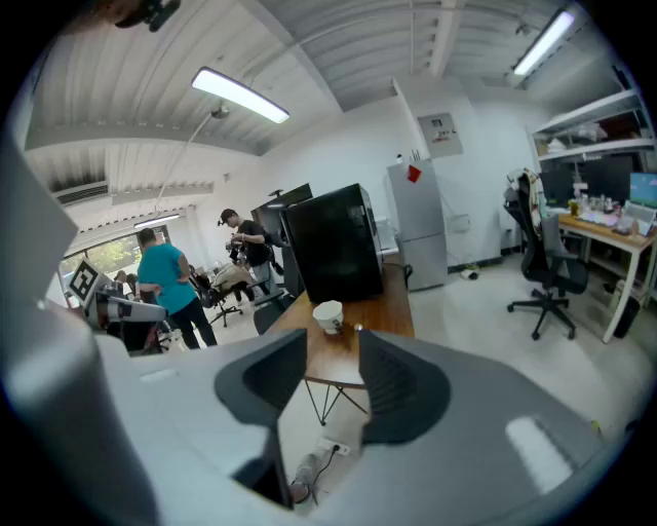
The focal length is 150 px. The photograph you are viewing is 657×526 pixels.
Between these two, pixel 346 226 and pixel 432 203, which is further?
pixel 432 203

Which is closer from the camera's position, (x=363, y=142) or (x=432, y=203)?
(x=432, y=203)

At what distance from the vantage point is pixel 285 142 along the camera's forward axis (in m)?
2.188

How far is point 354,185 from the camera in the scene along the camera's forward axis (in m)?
0.525

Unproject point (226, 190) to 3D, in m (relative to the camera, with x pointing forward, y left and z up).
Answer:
(2.947, 2.383, 1.543)

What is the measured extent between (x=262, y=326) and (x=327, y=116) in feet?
9.339

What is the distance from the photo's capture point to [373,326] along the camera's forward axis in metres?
0.488

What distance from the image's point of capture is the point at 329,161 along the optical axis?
2.065m

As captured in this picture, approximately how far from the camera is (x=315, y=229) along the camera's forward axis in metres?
0.623

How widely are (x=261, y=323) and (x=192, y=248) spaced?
4.490 meters

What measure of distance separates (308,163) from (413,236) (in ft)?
6.104

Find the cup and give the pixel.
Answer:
(330, 314)

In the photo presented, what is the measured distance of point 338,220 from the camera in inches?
22.92

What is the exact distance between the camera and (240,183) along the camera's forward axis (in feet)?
9.012

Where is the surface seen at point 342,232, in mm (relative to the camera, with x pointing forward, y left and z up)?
(594, -42, 101)

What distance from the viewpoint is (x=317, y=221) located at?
0.609 metres

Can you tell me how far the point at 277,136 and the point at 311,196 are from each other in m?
1.463

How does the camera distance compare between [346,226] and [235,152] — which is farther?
[235,152]
